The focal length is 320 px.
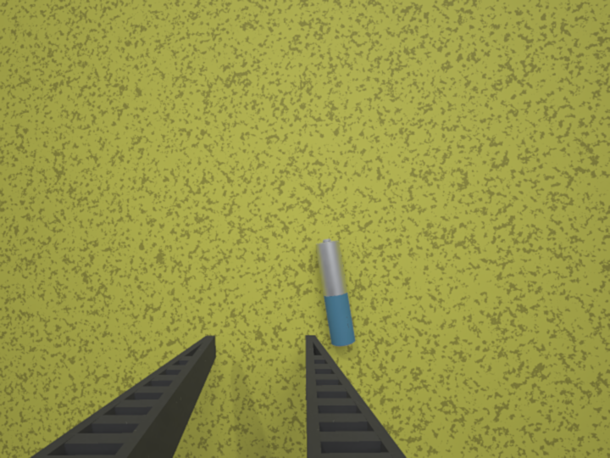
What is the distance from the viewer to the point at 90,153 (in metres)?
0.16

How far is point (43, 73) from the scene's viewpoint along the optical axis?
0.17 m

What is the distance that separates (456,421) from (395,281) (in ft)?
0.21

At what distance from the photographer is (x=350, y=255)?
143 mm

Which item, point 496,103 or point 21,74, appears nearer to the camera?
point 496,103

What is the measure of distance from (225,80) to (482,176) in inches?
5.01

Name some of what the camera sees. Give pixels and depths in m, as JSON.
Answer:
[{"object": "battery", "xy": [335, 293], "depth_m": 0.133}]

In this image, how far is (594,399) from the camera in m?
0.13

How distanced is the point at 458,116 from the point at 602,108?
0.06 metres

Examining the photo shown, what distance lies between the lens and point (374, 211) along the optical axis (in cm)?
14.3

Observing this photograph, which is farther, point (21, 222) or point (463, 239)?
point (21, 222)

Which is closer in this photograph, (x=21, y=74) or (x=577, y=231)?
(x=577, y=231)

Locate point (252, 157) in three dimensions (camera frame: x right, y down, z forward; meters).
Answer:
(-0.025, -0.034, 0.151)

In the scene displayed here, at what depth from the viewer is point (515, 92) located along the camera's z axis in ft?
0.45

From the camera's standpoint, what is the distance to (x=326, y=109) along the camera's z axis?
14.7cm

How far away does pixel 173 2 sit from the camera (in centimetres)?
15.9

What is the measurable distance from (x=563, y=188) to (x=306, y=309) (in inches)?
4.82

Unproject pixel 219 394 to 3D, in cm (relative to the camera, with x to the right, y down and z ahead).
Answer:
(-4.0, 7.7, 14.8)
